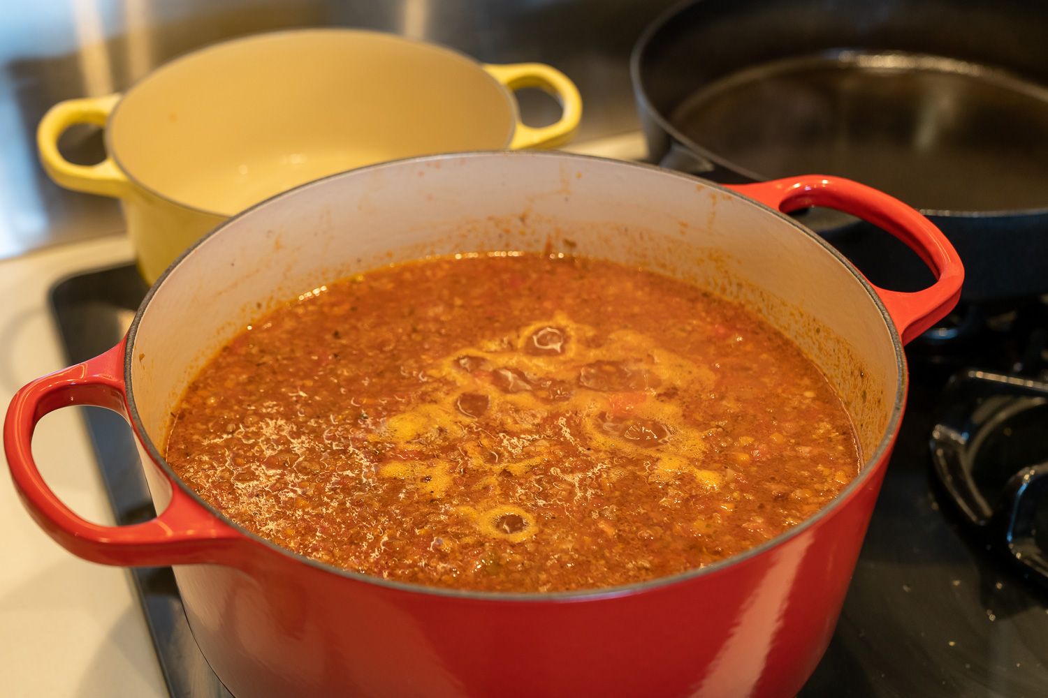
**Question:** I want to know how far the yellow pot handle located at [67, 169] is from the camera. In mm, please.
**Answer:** 755 mm

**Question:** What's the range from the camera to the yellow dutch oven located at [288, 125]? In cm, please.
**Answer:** 91.0 cm

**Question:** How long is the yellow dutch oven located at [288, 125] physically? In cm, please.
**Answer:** 29.5 cm

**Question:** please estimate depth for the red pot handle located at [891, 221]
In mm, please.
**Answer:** 636 mm

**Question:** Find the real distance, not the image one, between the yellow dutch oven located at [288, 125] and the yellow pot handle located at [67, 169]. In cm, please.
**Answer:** 18.2 cm

